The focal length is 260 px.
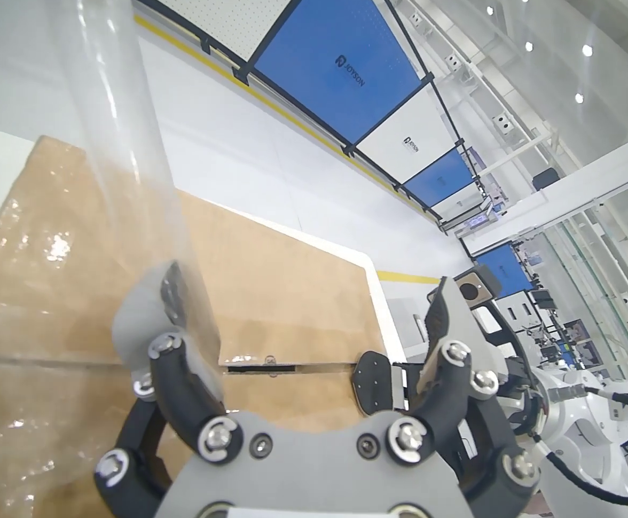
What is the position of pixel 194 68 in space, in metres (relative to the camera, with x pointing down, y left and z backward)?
(-1.280, 0.802, -1.681)

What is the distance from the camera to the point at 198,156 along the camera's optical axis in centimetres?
133.8

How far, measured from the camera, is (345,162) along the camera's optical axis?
3055 millimetres

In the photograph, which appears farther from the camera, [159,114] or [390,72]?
[390,72]

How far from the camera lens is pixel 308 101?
2460 millimetres

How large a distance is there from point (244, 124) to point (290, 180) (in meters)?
0.497

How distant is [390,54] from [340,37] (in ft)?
1.696

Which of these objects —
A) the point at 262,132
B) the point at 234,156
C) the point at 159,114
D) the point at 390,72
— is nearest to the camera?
the point at 159,114

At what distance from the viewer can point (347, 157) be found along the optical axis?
10.528ft

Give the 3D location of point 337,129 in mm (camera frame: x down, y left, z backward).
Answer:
(-1448, -265, -2864)

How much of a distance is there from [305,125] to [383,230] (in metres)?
1.392

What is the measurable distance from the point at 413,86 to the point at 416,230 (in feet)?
6.535

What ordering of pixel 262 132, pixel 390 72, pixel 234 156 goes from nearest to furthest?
pixel 234 156 → pixel 262 132 → pixel 390 72

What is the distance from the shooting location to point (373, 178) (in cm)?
357.3

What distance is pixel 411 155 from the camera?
357.3 cm

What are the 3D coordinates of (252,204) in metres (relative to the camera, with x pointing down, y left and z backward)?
(-0.316, 0.350, -1.476)

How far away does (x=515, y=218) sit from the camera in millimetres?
5838

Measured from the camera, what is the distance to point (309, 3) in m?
1.738

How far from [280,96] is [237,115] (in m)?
0.796

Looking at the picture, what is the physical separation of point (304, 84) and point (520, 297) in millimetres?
2869

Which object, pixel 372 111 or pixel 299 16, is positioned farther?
pixel 372 111

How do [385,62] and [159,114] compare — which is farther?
[385,62]

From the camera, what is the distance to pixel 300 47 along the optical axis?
6.542ft
